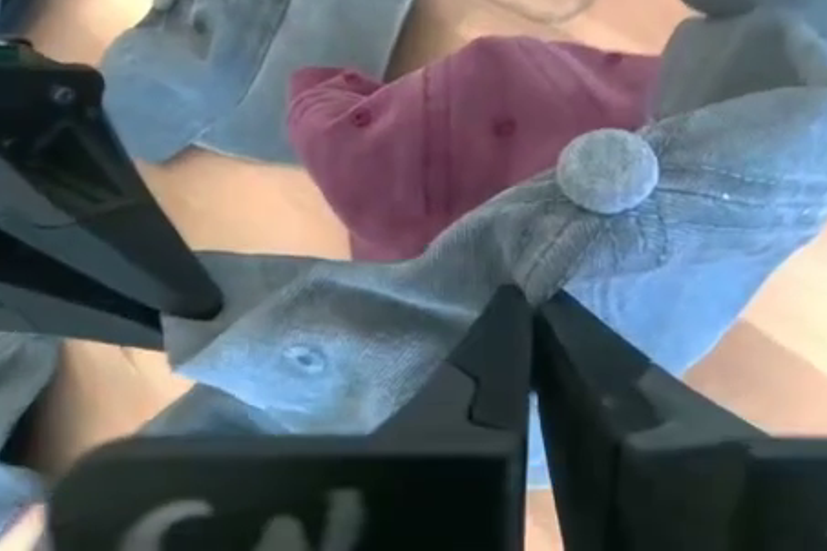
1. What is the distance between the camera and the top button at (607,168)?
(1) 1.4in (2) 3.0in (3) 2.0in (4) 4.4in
4
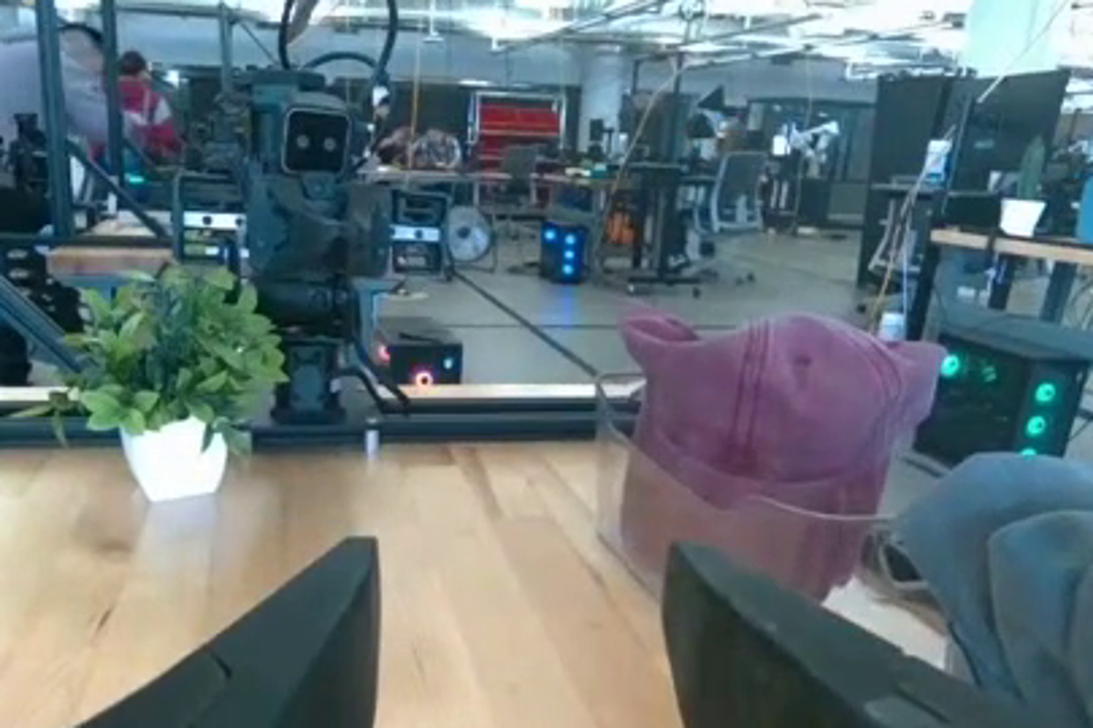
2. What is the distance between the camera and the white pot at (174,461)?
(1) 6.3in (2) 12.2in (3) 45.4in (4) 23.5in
4
